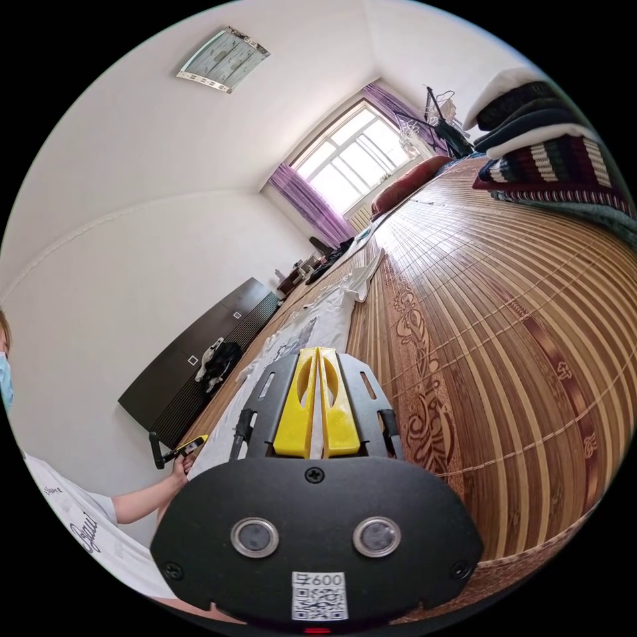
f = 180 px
Please report how much more distance separates the camera from point x=163, y=301 than from point x=202, y=382. Answer in a sentence. Answer: The camera's distance to point x=163, y=301 is greater than its distance to point x=202, y=382 by 0.29 meters.
Which of point x=174, y=227 or point x=273, y=241 is the shorter distance from the camera? Answer in a sentence. Answer: Checking point x=174, y=227 against point x=273, y=241, the one with less depth is point x=174, y=227.
Next, the distance between point x=310, y=170 and point x=202, y=382. Answer in a sentence. Answer: From point x=310, y=170 to point x=202, y=382 it is 4.83 meters.
Tell me the distance between the camera and point x=310, y=170. Answer in a sentence. Answer: The photo places point x=310, y=170 at a depth of 3.55 meters.
